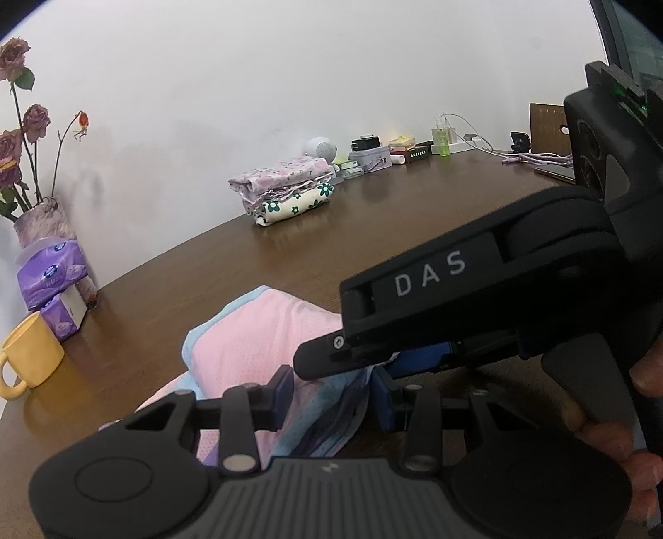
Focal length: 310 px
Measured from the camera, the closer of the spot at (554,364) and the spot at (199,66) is the spot at (554,364).
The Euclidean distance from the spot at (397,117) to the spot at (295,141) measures 0.377 m.
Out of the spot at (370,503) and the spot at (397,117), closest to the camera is the spot at (370,503).
